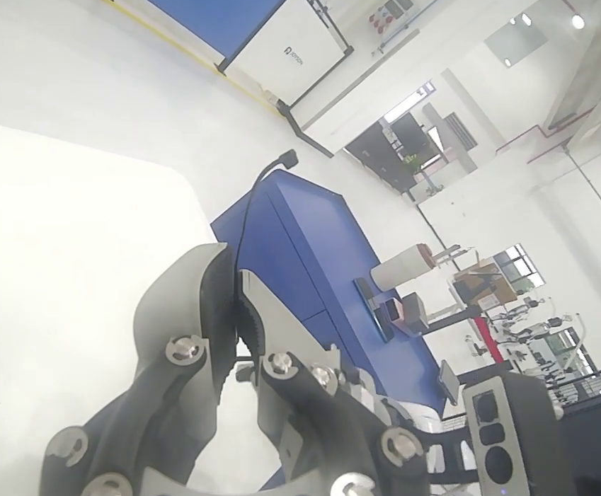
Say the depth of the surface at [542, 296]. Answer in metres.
6.20 meters.
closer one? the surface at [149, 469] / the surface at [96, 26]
The surface at [149, 469].
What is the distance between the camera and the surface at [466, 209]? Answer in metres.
6.66 meters.
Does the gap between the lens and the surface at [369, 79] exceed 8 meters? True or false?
False.
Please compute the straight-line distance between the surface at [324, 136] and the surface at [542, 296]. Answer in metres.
4.60 meters.
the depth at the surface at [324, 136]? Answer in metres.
4.72 meters.
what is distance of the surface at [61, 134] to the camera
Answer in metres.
1.37 meters.
